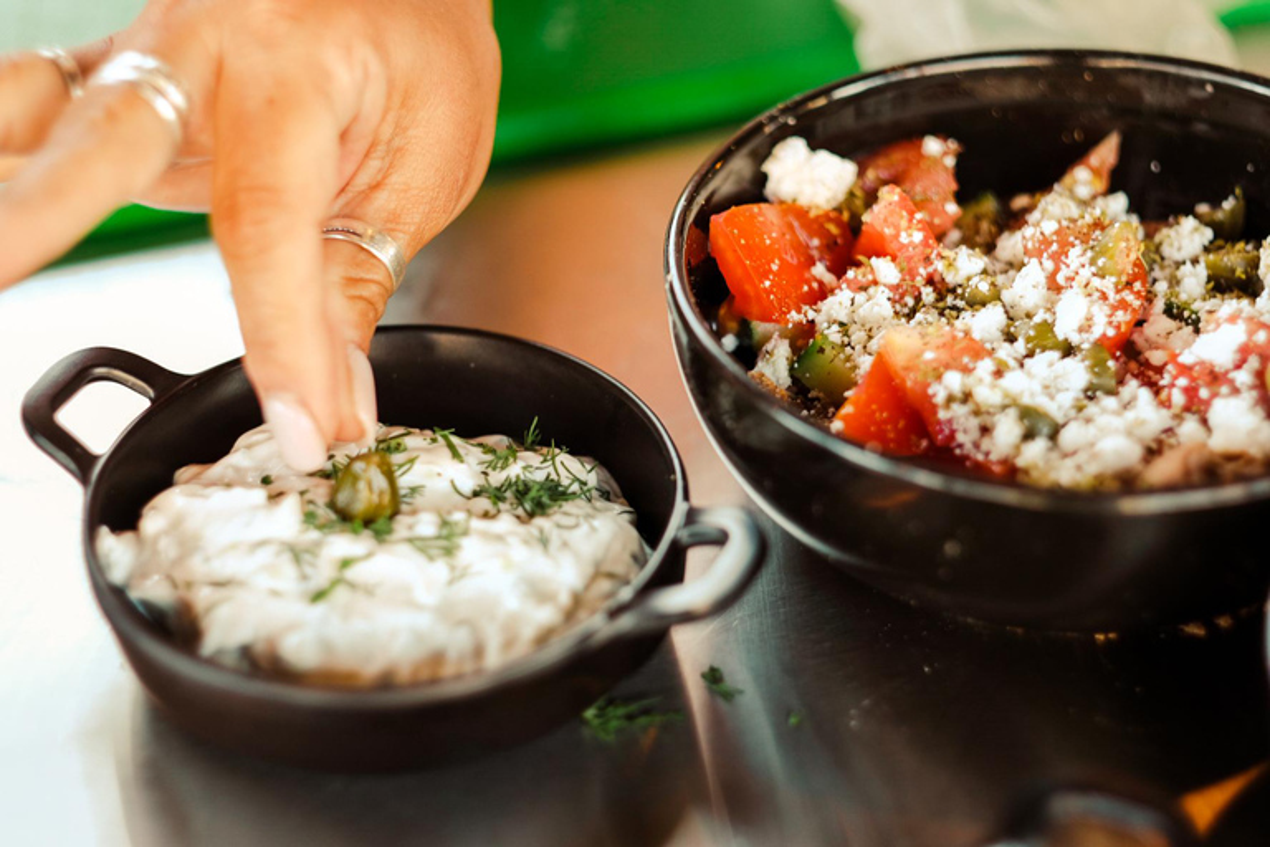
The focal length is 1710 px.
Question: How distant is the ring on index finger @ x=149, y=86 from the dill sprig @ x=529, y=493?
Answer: About 121 mm

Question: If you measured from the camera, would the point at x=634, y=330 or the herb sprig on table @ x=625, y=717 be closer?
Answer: The herb sprig on table @ x=625, y=717

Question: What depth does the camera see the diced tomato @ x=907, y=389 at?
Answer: About 367 mm

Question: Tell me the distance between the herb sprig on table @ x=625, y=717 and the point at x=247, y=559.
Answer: About 89 mm

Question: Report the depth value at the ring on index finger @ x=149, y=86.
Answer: About 369 mm

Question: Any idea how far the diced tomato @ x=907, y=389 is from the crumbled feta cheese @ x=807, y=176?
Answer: About 76 mm

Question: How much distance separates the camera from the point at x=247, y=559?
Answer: About 347 mm

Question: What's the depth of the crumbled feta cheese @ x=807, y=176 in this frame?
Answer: About 418 mm

